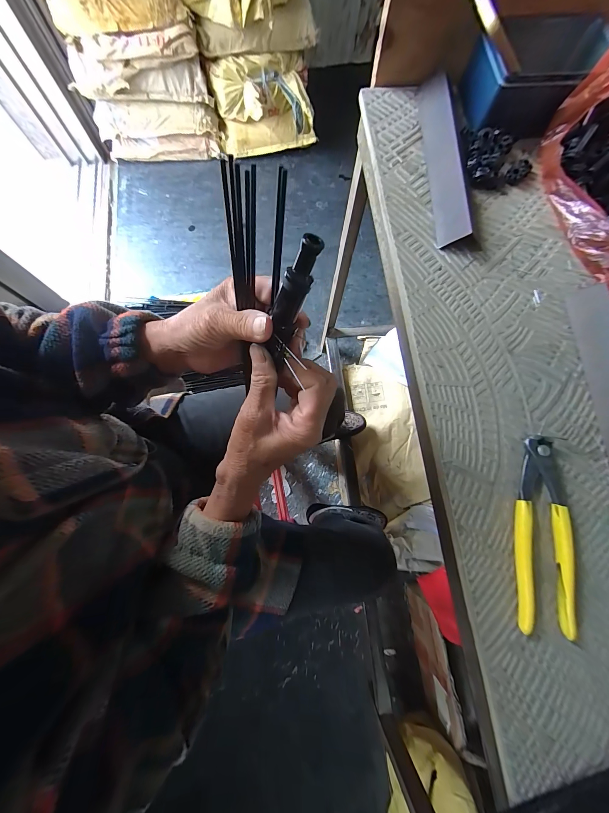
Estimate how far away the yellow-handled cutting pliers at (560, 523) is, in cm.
27.0
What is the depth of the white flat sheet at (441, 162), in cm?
35.4
